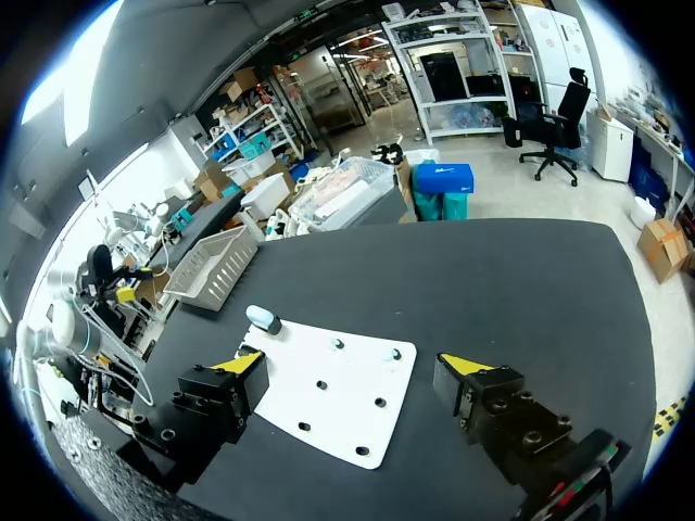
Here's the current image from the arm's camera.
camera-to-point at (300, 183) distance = 1.3m
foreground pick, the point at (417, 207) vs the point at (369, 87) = the point at (417, 207)
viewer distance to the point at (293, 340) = 0.3m
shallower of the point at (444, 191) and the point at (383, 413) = the point at (383, 413)
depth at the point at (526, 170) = 1.5m
